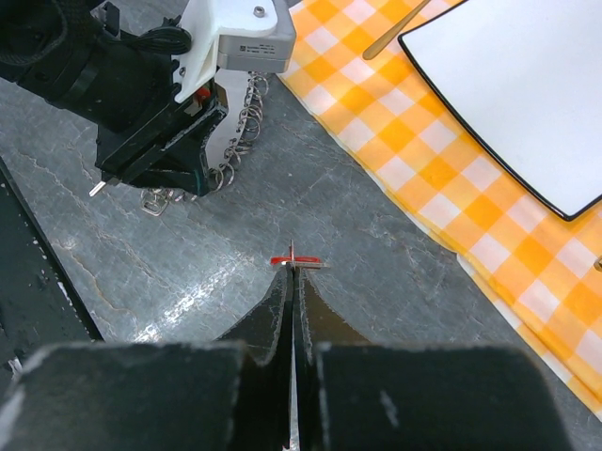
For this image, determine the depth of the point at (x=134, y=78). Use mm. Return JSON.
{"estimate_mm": 204}
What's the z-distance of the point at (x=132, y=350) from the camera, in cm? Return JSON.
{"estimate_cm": 3.4}
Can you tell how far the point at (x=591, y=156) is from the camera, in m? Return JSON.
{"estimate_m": 0.297}
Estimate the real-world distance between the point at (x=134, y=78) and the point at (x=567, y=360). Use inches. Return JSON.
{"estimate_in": 13.6}
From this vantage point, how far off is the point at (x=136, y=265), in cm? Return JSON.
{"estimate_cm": 33.0}
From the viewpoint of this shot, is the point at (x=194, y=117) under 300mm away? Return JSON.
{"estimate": true}
